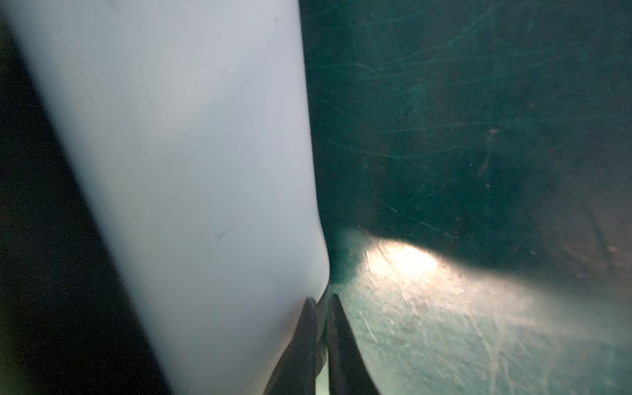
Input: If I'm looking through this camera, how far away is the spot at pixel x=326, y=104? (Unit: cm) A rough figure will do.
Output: 10
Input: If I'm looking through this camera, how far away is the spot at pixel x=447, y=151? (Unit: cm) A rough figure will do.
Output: 8
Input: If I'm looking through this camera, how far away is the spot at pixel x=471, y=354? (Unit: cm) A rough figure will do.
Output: 10
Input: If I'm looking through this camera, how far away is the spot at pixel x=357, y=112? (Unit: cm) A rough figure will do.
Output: 10
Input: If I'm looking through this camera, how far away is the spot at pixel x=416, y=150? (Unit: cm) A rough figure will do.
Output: 9
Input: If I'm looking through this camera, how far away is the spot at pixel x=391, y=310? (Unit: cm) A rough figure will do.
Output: 12
